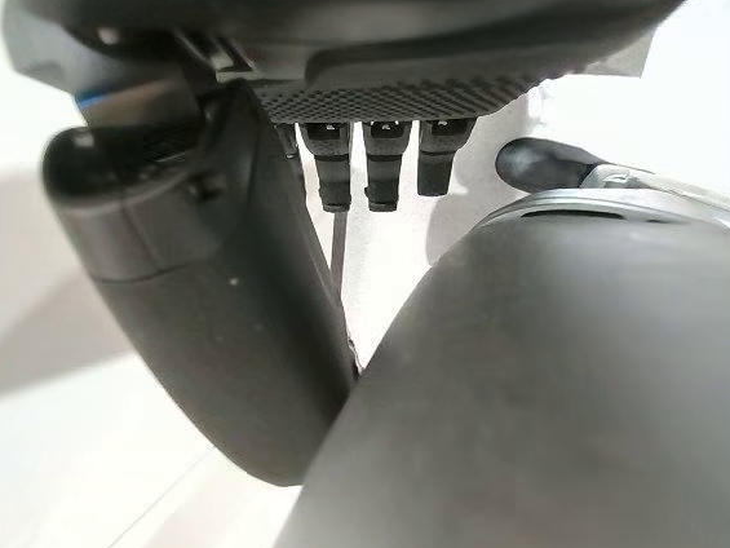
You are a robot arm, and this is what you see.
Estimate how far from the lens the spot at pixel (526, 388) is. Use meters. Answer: 0.070
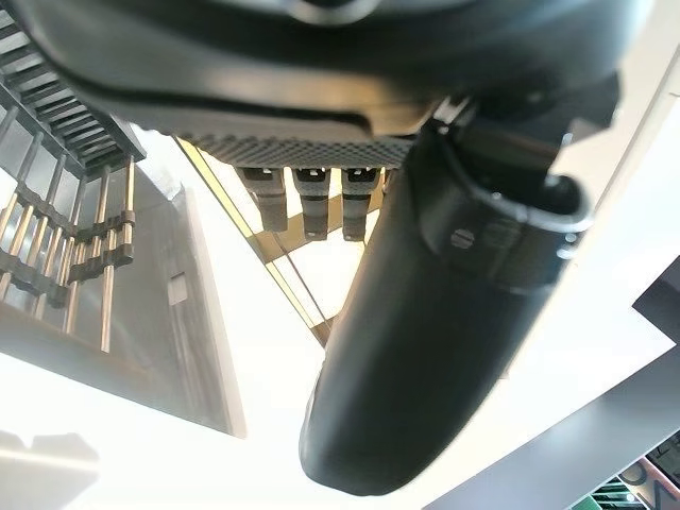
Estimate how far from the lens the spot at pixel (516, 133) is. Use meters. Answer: 0.051
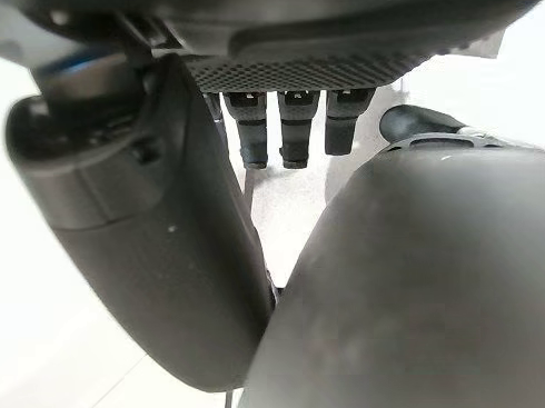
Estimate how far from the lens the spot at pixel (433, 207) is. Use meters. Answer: 0.093
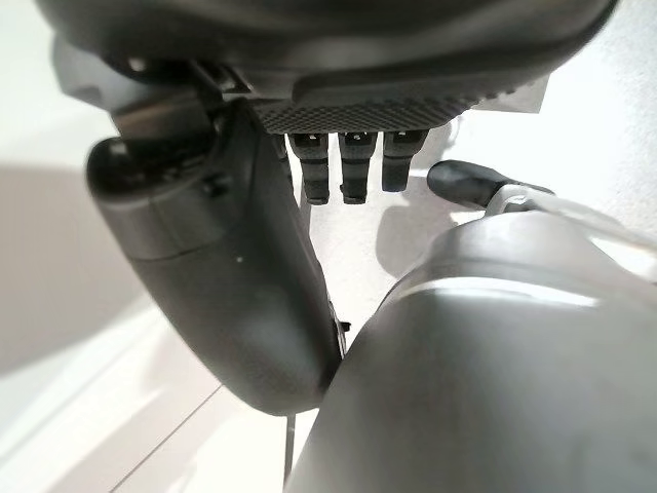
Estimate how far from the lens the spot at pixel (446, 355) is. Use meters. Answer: 0.070
